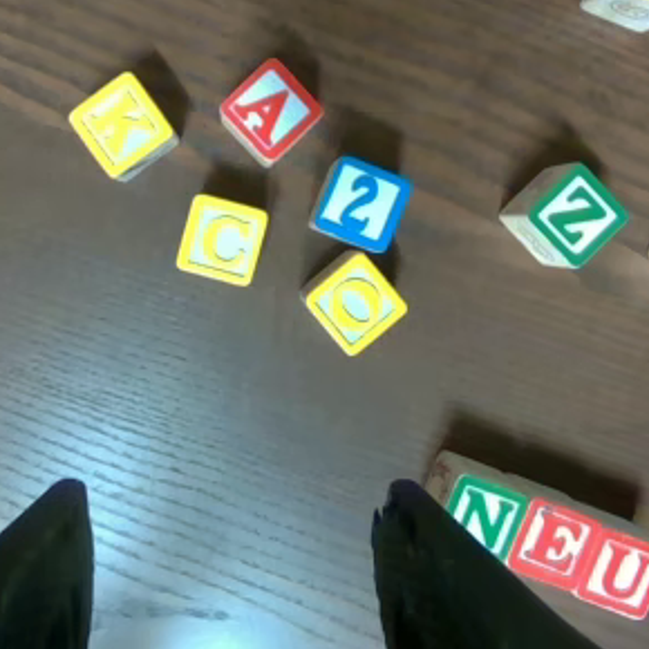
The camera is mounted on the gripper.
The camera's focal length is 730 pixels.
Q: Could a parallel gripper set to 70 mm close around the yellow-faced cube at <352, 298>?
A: yes
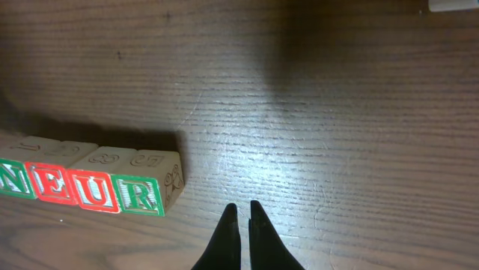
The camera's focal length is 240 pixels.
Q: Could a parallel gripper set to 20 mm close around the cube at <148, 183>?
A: no
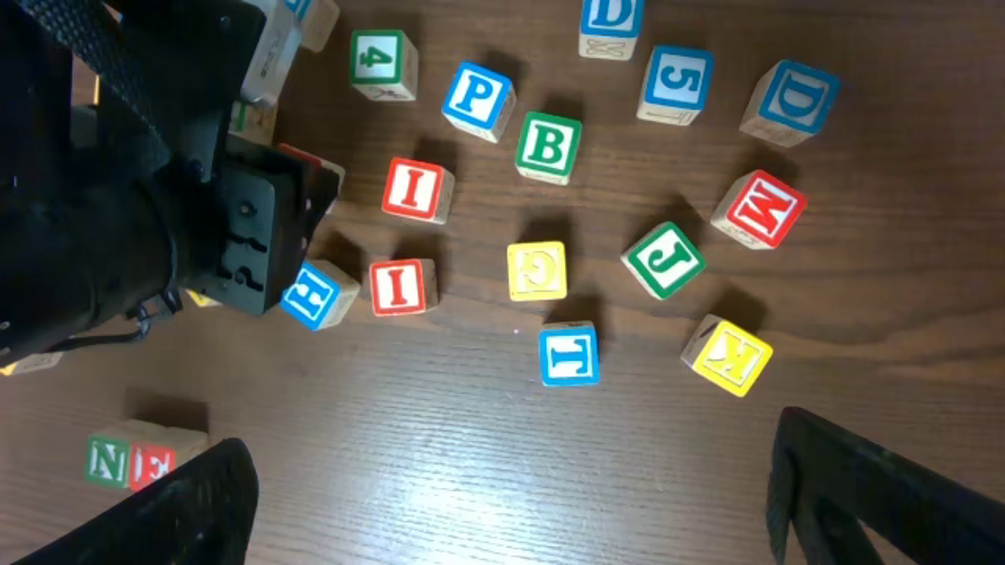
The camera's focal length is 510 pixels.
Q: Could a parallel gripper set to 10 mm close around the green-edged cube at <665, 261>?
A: no
